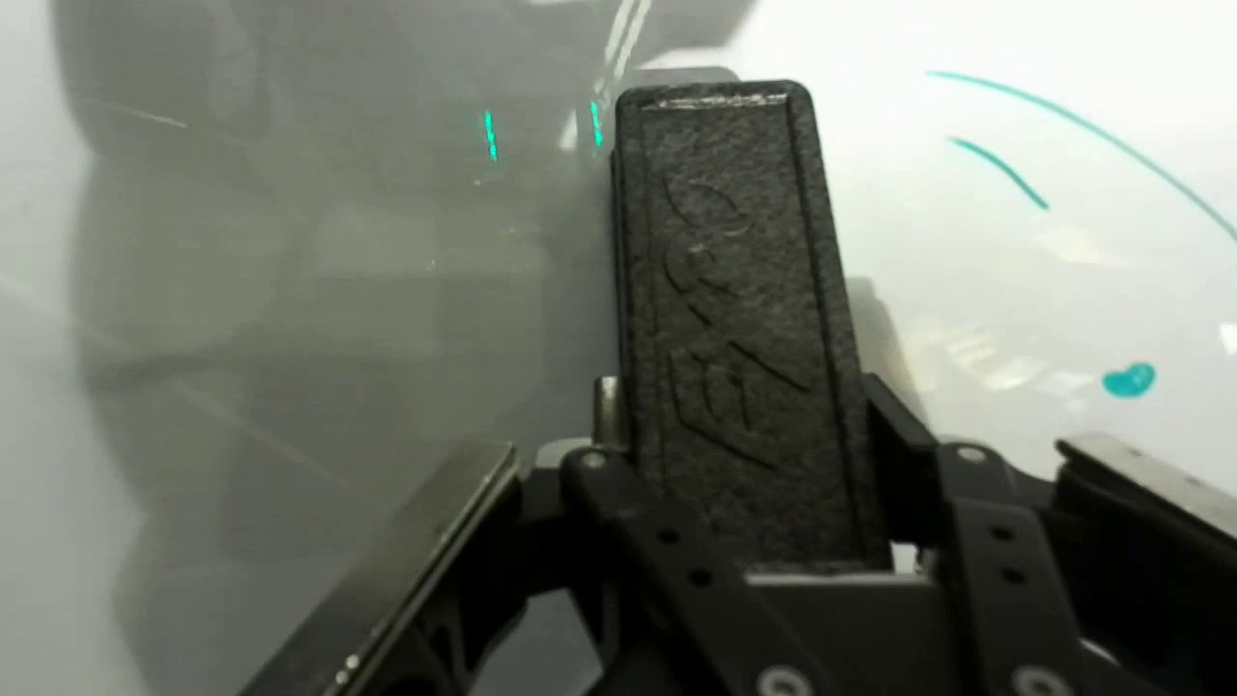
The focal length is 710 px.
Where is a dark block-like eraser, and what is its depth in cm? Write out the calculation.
Position in the image: (740, 359)
Endpoints: (621, 351), (849, 314)
Size in pixels = sqrt((849 - 621)**2 + (351 - 314)**2) = 231 px
Physical size ~ 5.1 cm
Distance from the camera = focal length * physical size / size in pixels = 710 * 5.1 / 231 = 15.7 cm
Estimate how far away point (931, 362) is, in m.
0.186
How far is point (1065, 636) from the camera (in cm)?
7.4
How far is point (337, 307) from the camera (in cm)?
18.8
